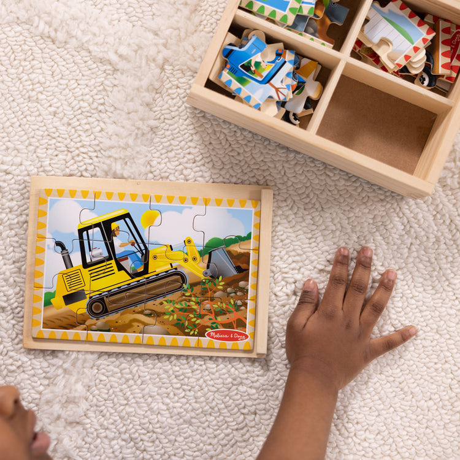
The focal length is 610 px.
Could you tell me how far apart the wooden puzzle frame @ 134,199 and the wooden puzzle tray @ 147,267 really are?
6 cm
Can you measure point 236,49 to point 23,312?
29 cm
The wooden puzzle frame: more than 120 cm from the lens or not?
nope
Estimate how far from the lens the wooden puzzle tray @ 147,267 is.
53 cm
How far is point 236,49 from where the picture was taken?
48 cm
